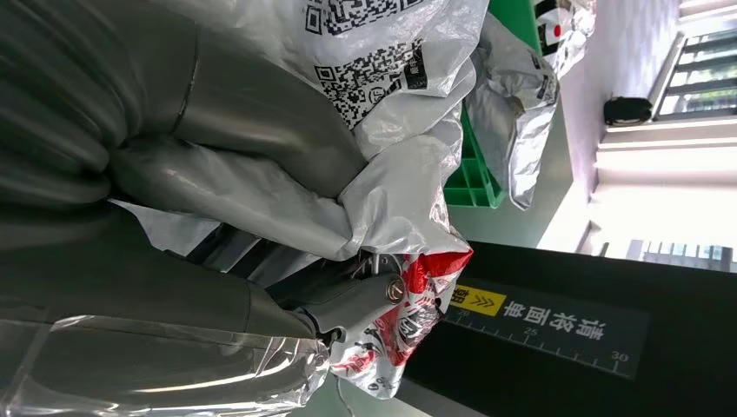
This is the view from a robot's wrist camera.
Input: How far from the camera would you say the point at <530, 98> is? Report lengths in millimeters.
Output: Along the camera's viewing axis, the point at <530, 98> is 381 mm out.
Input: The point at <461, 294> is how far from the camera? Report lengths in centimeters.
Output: The range from the camera to the point at <461, 294> is 28.8 cm.
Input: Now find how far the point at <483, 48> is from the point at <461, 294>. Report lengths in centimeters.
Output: The direct distance between the point at <461, 294> and the point at <483, 48> works out to 27.6 cm.
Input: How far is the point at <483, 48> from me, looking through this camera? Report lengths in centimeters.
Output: Measured from the camera, the point at <483, 48> is 40.6 cm away.
